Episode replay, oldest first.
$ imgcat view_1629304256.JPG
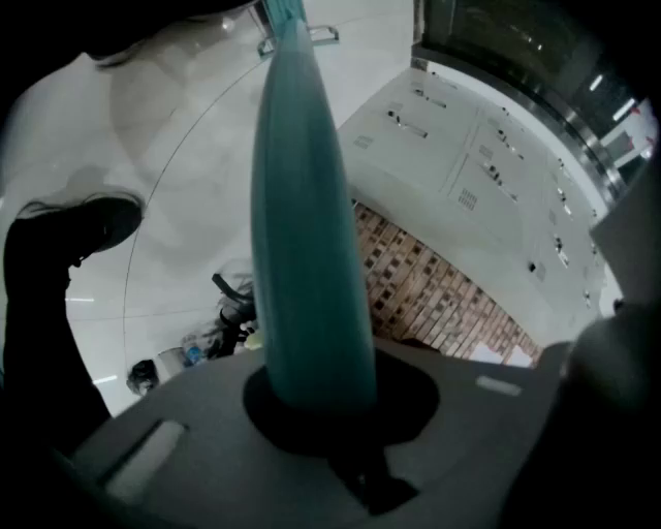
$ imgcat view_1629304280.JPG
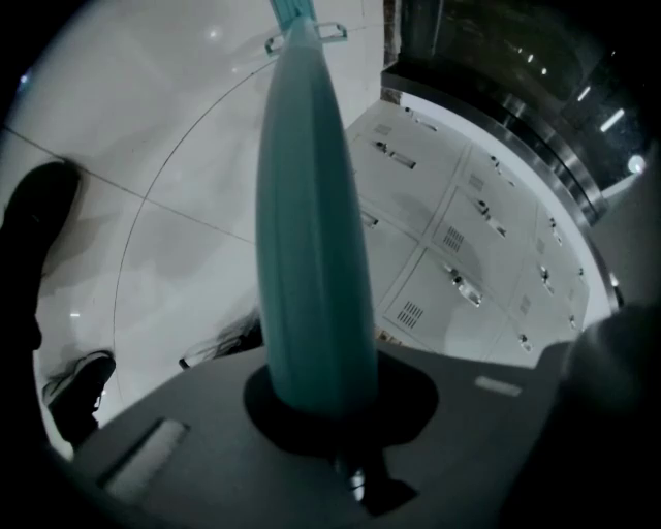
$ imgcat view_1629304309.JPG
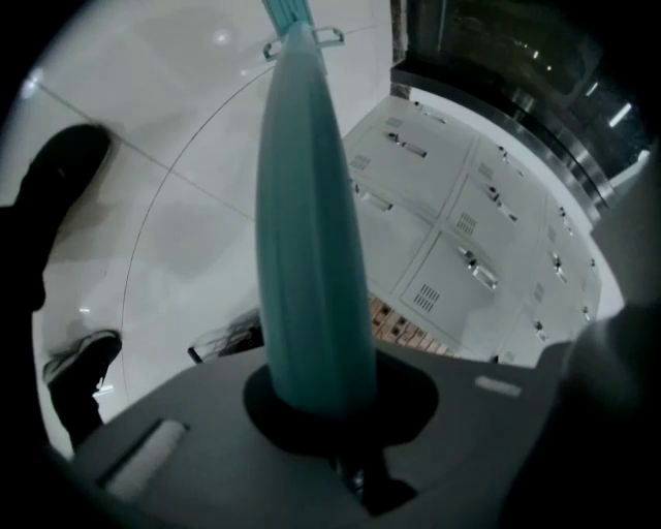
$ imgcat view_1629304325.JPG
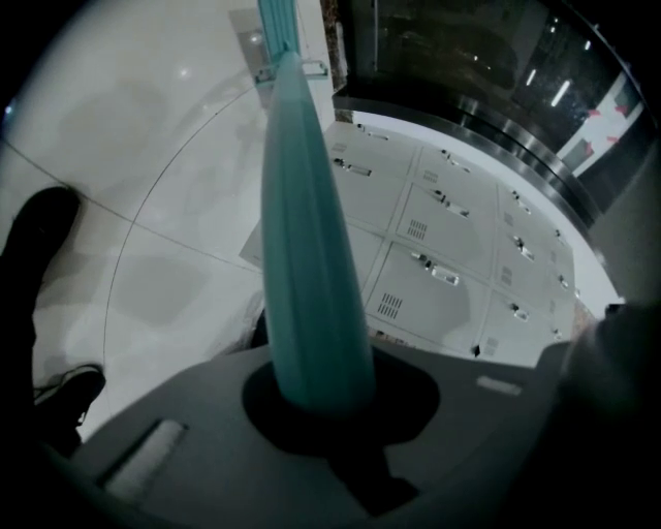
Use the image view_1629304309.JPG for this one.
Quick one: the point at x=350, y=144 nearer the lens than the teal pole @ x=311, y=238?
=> No.
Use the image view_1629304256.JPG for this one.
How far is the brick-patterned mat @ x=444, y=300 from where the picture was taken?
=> 73.5 centimetres.
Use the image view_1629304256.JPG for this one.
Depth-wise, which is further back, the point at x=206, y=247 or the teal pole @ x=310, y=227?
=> The point at x=206, y=247.
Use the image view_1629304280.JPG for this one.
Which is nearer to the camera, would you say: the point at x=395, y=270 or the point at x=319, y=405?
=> The point at x=319, y=405.
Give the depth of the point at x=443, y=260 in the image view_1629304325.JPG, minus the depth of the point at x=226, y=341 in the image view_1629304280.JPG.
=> -26.5 centimetres.
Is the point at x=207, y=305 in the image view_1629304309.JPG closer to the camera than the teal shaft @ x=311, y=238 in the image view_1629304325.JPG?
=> No.
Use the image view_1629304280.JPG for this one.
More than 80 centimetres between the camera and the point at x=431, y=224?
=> No.
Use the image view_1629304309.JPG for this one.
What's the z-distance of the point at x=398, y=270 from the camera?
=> 43.1 centimetres.
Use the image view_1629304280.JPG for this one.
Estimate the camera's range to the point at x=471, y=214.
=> 41.9 centimetres.
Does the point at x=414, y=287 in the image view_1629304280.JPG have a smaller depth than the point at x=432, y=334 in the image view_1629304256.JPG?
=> Yes.
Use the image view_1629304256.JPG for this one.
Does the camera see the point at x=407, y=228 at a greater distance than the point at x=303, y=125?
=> Yes.
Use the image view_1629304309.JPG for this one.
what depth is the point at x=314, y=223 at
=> 6.2 centimetres.
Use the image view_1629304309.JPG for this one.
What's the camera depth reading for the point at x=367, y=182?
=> 49.1 centimetres.
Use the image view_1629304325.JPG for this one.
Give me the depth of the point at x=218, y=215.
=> 39.1 centimetres.
